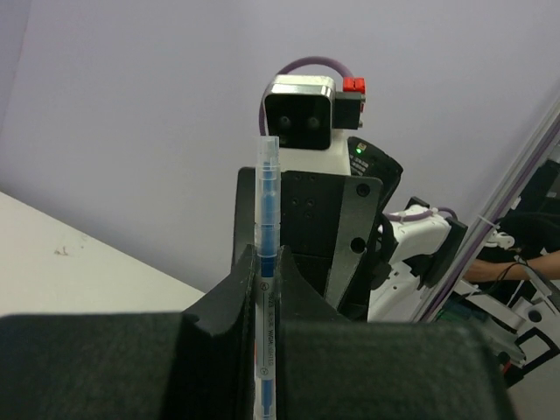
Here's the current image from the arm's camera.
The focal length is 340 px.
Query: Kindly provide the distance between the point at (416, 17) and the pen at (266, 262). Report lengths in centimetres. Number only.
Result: 68.7
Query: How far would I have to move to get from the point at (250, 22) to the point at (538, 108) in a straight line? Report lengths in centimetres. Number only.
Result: 58.6
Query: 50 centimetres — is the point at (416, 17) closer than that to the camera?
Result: nope
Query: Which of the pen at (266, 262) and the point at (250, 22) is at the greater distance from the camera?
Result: point at (250, 22)
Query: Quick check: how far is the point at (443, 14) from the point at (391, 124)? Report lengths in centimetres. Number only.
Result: 21.7
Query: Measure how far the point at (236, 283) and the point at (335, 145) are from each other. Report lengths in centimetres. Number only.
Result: 14.2
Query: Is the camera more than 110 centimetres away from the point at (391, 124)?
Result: nope
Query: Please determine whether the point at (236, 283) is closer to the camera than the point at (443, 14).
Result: yep
